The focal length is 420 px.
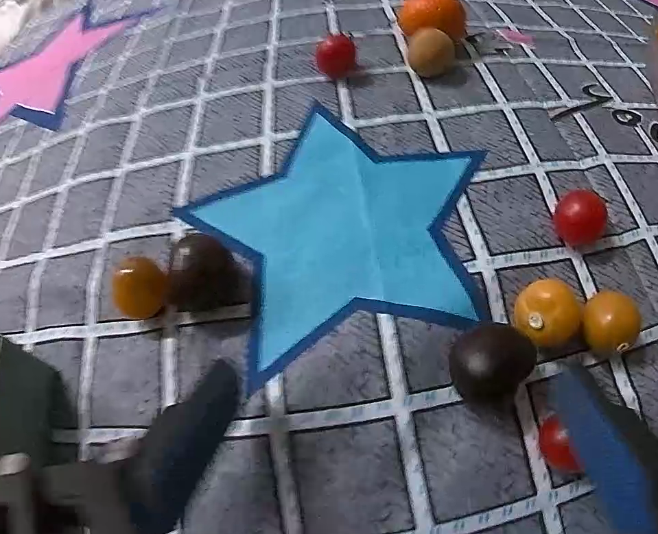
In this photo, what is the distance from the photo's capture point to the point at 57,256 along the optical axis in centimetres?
17.3

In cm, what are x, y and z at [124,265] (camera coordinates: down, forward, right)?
(0.0, 14.3, -7.6)

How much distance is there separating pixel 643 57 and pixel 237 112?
27.6 cm

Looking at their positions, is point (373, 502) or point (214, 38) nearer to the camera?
point (373, 502)

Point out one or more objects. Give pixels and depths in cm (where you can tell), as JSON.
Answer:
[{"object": "blue star", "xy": [344, 229], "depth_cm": 16.2}, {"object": "grey checked tablecloth", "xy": [365, 471], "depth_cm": 11.8}, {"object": "pink star", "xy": [32, 79]}, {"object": "worktop", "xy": [365, 525], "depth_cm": 11.0}]

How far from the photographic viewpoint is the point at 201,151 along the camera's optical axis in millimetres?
194

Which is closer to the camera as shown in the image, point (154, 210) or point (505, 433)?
point (505, 433)

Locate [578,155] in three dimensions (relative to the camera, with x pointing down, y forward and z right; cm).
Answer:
(-5.3, 16.9, 11.6)

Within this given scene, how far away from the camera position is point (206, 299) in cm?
14.4

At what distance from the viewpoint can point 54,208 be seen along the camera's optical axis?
19.0 centimetres

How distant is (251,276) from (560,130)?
16.0cm

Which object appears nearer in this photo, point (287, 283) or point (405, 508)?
point (405, 508)

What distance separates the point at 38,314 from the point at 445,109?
21.7cm

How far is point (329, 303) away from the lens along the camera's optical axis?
147mm

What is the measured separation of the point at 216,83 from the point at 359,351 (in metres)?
0.17

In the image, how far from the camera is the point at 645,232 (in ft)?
0.47

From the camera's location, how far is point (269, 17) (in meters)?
0.26

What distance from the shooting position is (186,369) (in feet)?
0.46
